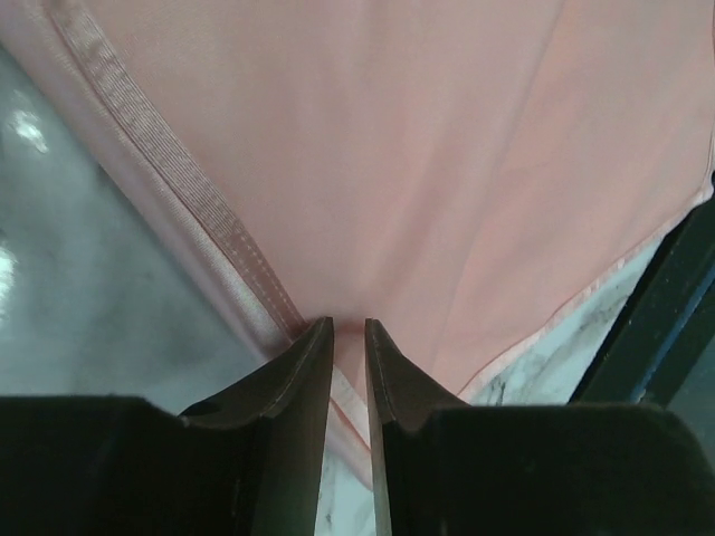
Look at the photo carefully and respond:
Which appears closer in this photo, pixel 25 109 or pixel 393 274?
pixel 25 109

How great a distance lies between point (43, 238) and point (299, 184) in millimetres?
66

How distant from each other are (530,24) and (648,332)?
226 millimetres

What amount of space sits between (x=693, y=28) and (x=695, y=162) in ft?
0.229

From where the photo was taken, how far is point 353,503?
20.6cm

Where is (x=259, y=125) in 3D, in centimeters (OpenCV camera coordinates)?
(-2.7, -3.9, 11.6)

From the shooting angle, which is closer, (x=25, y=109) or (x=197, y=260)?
(x=25, y=109)

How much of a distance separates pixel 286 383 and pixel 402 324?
0.270 feet

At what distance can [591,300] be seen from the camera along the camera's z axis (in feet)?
0.767

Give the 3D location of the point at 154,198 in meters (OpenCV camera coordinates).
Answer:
(-0.051, -0.019, 0.109)

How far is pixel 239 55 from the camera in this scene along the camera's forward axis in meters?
0.107

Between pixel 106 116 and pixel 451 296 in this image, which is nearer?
pixel 106 116

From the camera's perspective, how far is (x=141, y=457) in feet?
0.126

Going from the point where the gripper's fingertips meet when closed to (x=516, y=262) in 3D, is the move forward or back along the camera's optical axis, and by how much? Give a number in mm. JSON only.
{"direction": "forward", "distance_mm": 35}

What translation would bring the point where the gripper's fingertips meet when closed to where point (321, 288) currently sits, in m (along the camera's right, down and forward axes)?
(-0.007, -0.014, -0.004)

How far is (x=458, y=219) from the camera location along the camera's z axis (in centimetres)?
16.0

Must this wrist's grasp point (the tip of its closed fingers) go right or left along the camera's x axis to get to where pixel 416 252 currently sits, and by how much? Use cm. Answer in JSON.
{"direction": "right", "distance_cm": 2.6}

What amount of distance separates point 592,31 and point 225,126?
0.450 ft

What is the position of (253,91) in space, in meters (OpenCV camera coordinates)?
(-0.028, -0.047, 0.112)

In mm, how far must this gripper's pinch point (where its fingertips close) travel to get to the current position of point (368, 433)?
61

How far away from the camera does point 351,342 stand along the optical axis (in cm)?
15.9

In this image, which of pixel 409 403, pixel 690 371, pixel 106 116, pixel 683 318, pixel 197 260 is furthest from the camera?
pixel 690 371

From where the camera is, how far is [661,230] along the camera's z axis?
0.761 feet

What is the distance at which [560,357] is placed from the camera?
0.796 feet

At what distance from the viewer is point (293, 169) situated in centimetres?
12.5

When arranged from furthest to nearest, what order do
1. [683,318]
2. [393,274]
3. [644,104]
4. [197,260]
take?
[683,318], [644,104], [393,274], [197,260]
